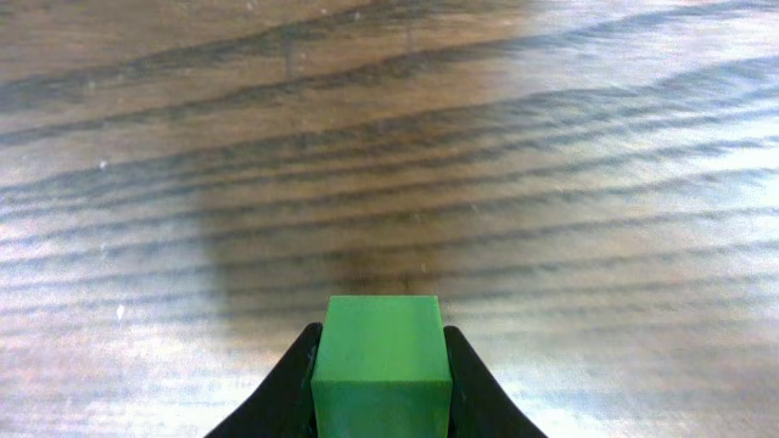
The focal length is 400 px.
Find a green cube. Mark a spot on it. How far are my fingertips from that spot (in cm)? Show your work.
Where the fingertips would meet: at (389, 345), depth ≈ 9.9 cm
Green cube: at (382, 377), depth ≈ 7.5 cm
Ahead = object depth - fingertip depth = 7.5 - 9.9 = -2.4 cm
Right of the fingertips ≈ -0.1 cm
Down from the fingertips ≈ -0.2 cm
Total distance = √(ahead² + right² + down²) = √((-2.4)² + (-0.1)² + (-0.2)²) = 2.4 cm
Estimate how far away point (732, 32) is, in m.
0.08
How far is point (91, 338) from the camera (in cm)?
12.0
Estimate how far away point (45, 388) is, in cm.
13.0
